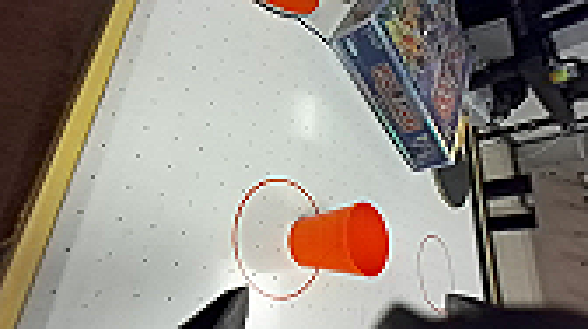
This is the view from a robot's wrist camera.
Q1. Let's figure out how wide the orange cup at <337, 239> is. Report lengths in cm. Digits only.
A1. 5.4

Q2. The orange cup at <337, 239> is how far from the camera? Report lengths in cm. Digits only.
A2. 28.3

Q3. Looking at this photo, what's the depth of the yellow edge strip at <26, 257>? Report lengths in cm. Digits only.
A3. 18.4

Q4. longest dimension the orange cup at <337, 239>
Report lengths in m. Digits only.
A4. 0.101

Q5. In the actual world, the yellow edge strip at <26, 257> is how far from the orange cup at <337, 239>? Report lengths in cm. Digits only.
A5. 21.8

